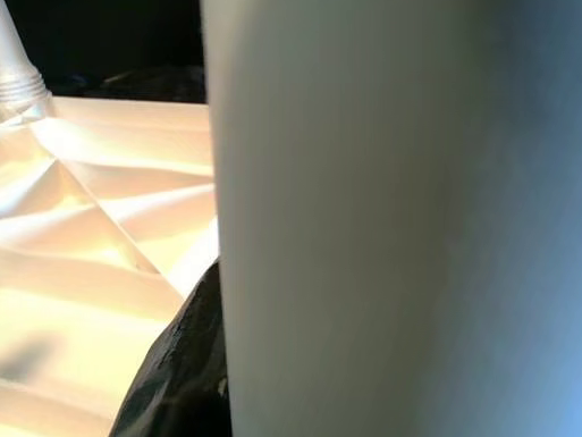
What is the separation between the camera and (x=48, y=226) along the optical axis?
0.930 feet

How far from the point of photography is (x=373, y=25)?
0.149ft

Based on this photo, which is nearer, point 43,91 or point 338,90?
point 338,90

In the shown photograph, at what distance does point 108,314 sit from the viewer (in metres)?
0.235

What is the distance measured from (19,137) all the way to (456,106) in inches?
18.10

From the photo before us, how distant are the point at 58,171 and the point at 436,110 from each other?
398mm

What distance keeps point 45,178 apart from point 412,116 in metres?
0.391

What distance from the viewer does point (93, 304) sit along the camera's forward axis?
9.51 inches

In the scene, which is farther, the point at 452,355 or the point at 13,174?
the point at 13,174

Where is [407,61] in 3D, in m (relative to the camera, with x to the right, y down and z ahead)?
(0.012, -0.016, 0.045)

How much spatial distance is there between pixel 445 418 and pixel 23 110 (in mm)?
485

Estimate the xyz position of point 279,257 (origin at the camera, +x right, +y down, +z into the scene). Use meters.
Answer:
(-0.001, 0.005, 0.058)

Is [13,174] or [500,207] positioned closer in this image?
[500,207]

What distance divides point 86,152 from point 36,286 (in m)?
0.176

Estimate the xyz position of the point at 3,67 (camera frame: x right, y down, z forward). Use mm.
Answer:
(-261, -138, 427)

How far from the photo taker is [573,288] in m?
0.052

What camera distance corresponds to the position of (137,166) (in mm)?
371

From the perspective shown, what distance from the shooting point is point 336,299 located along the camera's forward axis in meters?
0.057

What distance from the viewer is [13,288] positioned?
261mm

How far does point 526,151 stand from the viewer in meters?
0.047

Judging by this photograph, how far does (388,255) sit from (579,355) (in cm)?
2.8
